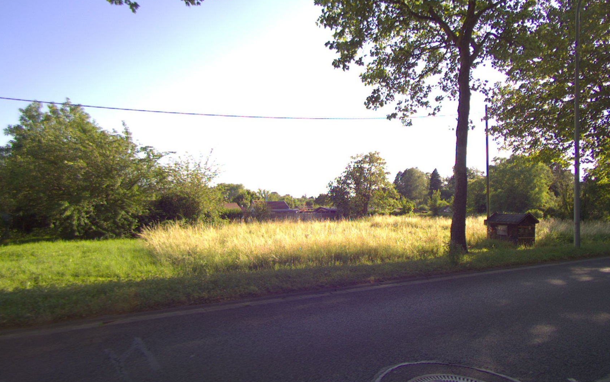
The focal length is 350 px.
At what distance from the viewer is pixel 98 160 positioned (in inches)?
995

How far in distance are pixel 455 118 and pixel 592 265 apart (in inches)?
201

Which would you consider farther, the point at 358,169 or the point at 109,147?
the point at 358,169

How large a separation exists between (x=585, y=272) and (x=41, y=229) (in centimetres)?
3252

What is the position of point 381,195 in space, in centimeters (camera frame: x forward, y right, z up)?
(5991, 1308, -75)

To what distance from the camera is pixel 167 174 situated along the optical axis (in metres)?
32.0

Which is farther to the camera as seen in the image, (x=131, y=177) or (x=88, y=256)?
(x=131, y=177)

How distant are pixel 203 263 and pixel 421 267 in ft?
30.7

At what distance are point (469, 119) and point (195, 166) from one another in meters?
26.9

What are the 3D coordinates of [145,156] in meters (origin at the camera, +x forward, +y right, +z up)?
(26.47, -11.77, 2.44)

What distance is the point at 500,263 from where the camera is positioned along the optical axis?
331 inches

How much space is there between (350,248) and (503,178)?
68.5 m

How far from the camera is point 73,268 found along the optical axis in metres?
13.0

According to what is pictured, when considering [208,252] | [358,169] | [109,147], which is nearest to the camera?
[208,252]

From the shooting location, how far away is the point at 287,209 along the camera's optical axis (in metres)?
50.9

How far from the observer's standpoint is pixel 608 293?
6.00 m

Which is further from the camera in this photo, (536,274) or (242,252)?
(242,252)

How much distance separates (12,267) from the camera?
12.8 metres

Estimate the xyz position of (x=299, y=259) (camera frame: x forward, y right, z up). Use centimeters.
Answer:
(1533, -23, -286)

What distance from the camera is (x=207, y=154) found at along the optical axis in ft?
112

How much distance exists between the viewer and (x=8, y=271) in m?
12.5

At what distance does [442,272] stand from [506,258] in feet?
8.41

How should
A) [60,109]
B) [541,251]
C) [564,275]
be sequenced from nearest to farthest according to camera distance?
[564,275] → [541,251] → [60,109]
